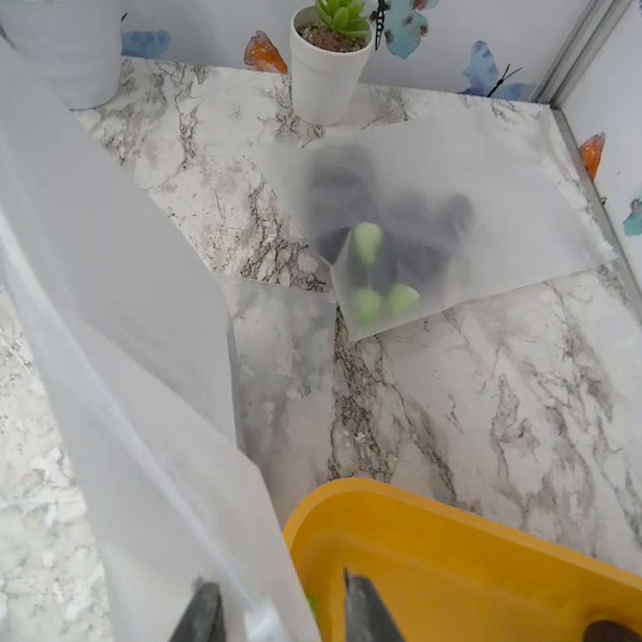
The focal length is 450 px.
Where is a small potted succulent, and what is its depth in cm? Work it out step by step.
Position in the image: (333, 41)
Edge pixels: (291, 54), (369, 54)
Size in pixels = 369 - 291 = 78 px
True size ≈ 8.2 cm
Depth = focal length · true size / size in pixels = 450 · 8.2 / 78 = 47.3 cm
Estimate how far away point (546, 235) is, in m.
0.486
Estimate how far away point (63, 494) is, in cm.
32.6
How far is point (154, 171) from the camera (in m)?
0.478
